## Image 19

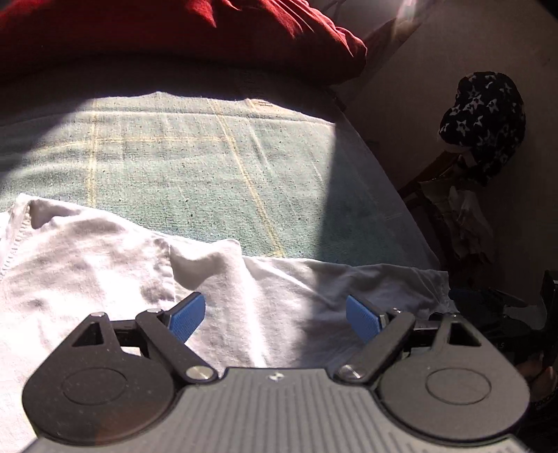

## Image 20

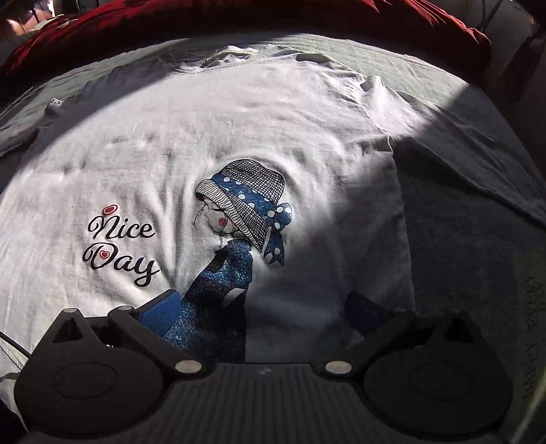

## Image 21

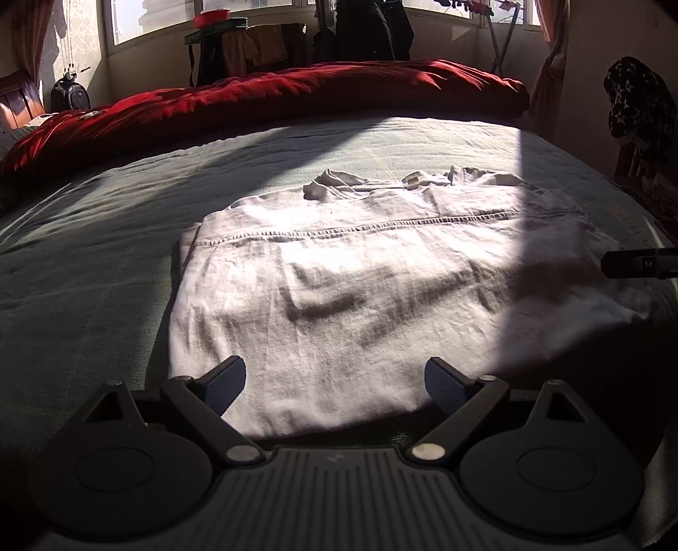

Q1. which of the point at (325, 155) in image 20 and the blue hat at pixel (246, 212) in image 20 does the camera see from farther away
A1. Comparing the point at (325, 155) in image 20 with the blue hat at pixel (246, 212) in image 20, the object at greater depth is the point at (325, 155) in image 20.

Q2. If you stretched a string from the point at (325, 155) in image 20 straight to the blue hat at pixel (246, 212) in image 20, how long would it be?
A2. The vector from the point at (325, 155) in image 20 to the blue hat at pixel (246, 212) in image 20 has a length of 8.3cm.

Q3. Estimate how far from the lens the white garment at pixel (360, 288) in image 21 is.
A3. In camera coordinates, the white garment at pixel (360, 288) in image 21 has a depth of 22.3cm.

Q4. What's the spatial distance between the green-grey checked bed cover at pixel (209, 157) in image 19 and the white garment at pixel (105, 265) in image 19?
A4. The green-grey checked bed cover at pixel (209, 157) in image 19 and the white garment at pixel (105, 265) in image 19 sit about 15.5cm from each other.

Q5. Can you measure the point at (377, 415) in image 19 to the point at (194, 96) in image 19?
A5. The estimated distance from the point at (194, 96) in image 19 to the point at (377, 415) in image 19 is 35.9cm.

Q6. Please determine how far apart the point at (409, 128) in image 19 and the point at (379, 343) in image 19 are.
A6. The segment joining the point at (409, 128) in image 19 and the point at (379, 343) in image 19 has a length of 142.3cm.

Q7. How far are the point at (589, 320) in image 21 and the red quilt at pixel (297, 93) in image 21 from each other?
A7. As the crow flies, the point at (589, 320) in image 21 to the red quilt at pixel (297, 93) in image 21 is 74.9cm.

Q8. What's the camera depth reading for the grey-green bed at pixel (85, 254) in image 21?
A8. In camera coordinates, the grey-green bed at pixel (85, 254) in image 21 has a depth of 30.4cm.

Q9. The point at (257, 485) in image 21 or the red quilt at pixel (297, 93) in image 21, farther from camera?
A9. Depth comparison of the point at (257, 485) in image 21 and the red quilt at pixel (297, 93) in image 21: the farther is the red quilt at pixel (297, 93) in image 21.

